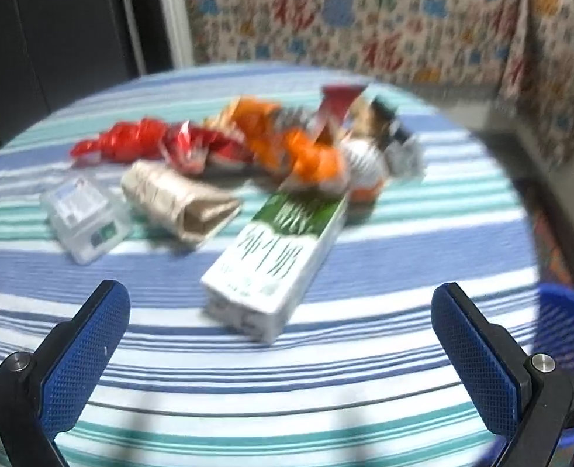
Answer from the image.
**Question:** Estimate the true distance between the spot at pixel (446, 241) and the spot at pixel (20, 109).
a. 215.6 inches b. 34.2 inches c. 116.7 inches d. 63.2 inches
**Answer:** d

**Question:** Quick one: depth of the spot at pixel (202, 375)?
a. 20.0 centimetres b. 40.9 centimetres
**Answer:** a

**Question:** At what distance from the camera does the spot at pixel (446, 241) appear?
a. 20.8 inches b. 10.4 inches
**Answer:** b

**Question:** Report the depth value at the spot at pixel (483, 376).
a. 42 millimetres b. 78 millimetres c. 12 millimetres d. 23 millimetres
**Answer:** b

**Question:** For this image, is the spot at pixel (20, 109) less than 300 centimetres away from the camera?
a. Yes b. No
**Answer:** a

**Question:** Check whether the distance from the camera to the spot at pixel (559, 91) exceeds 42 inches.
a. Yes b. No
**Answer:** b

